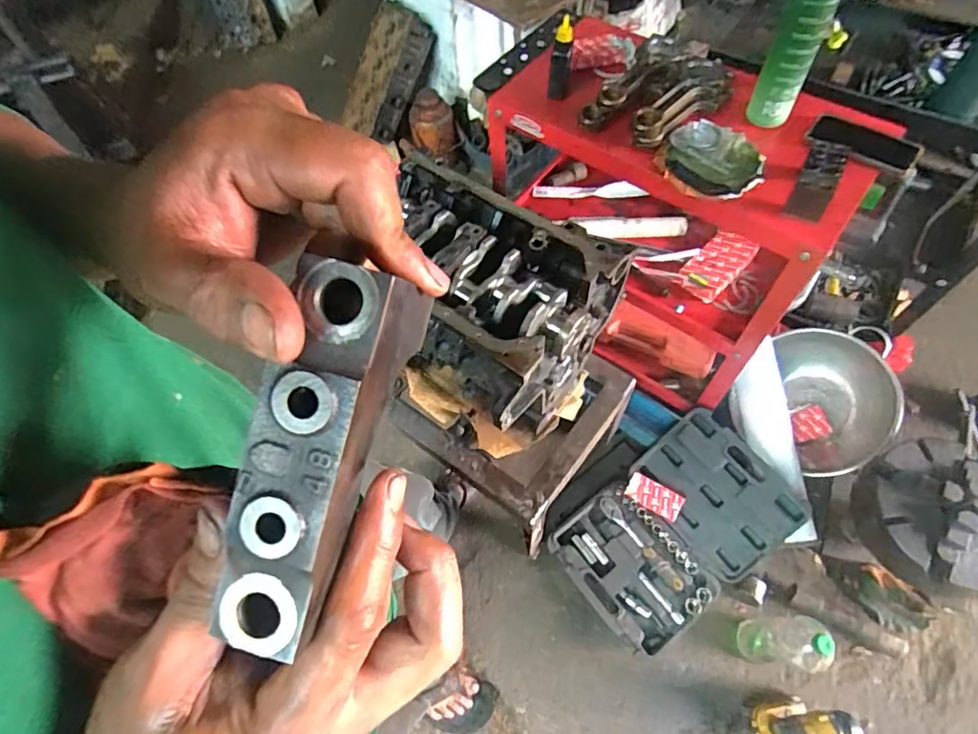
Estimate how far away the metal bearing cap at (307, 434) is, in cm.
15.5
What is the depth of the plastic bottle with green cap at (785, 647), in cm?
104.2
